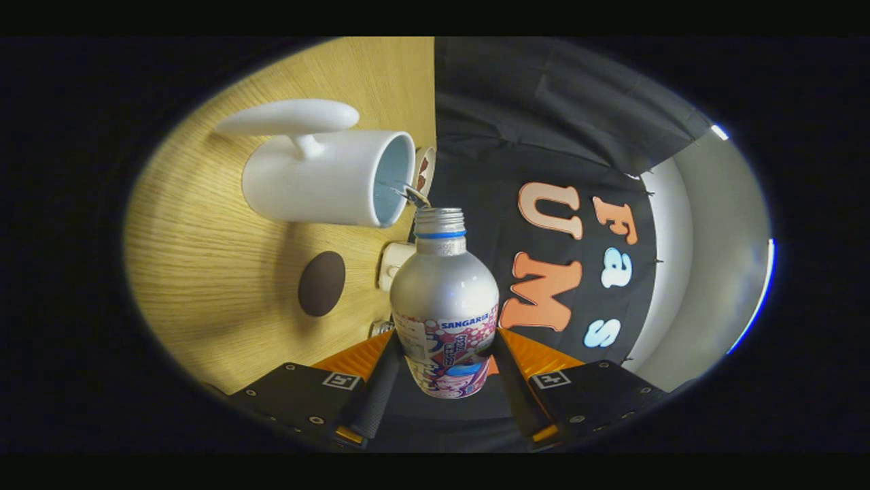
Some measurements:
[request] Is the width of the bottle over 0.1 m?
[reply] no
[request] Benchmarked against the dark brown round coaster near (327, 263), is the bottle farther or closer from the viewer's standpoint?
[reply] closer
